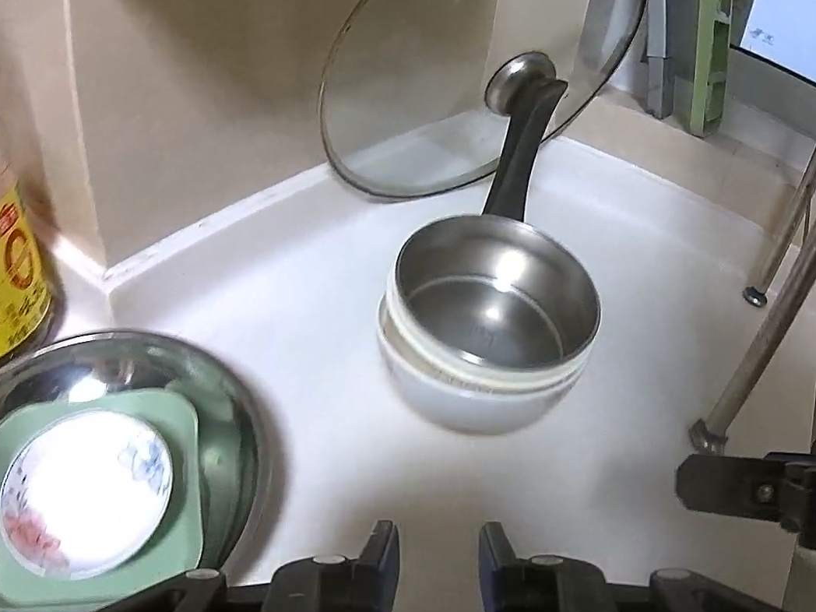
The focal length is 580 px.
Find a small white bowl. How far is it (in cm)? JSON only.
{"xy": [446, 400], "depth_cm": 30.2}
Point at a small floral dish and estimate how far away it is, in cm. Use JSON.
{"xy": [87, 491], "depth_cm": 27.6}
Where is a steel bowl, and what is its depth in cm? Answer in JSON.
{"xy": [82, 368], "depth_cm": 31.0}
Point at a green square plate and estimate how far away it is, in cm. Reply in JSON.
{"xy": [5, 589], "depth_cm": 22.5}
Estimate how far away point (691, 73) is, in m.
0.503
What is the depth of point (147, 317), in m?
0.362
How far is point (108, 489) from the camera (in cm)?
28.0
